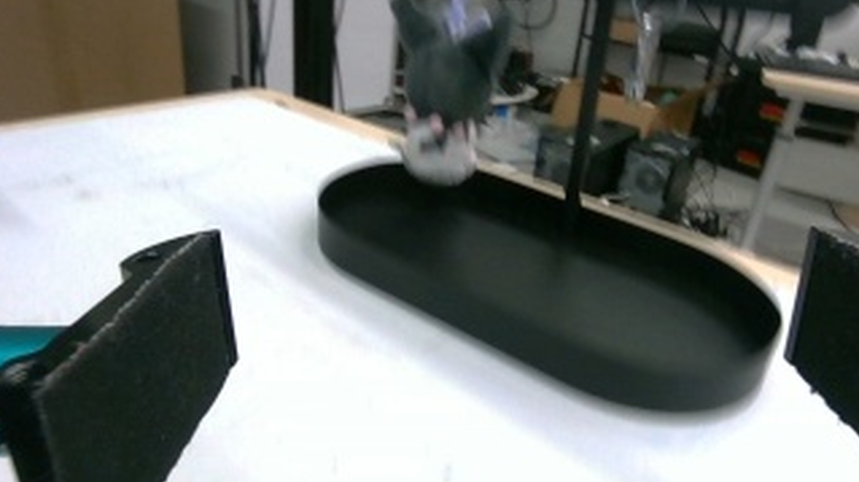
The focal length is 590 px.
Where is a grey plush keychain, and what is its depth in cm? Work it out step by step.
Pixel: (456, 49)
Endpoints: (405, 79), (499, 73)
Apparent span = sqrt((499 - 405)^2 + (79 - 73)^2) = 94 px
Actual span ≈ 6.4 cm
Distance from the camera = focal length * actual span / apparent span = 590 * 6.4 / 94 = 40.2 cm
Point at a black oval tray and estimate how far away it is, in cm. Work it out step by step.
Pixel: (607, 302)
Endpoints: (319, 199), (762, 365)
Apparent span = sqrt((762 - 319)^2 + (365 - 199)^2) = 473 px
Actual span ≈ 28.4 cm
Distance from the camera = focal length * actual span / apparent span = 590 * 28.4 / 473 = 35.4 cm
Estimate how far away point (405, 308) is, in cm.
33.4
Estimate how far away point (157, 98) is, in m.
1.986
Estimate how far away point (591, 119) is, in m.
0.380
